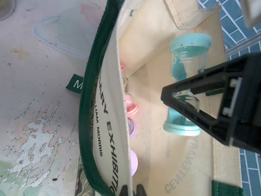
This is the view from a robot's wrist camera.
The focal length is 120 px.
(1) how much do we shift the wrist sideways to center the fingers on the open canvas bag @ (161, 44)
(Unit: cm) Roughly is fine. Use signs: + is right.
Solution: 4
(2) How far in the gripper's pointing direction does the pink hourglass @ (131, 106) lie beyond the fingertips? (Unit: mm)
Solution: 188
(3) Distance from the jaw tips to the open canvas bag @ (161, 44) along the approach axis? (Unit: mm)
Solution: 148
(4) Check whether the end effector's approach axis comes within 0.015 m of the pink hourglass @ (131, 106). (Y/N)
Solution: N
